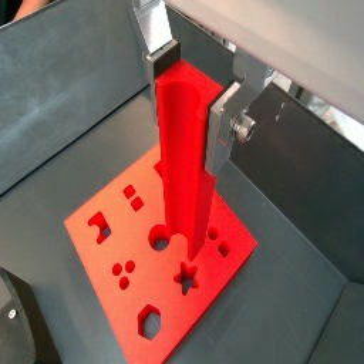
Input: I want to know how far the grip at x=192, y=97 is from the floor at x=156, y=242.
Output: about 0.293m
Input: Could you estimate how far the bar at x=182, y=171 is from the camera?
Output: about 0.164m
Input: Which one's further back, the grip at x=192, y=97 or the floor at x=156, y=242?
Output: the floor
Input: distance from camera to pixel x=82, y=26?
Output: about 0.502m
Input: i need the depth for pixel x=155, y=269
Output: about 0.334m
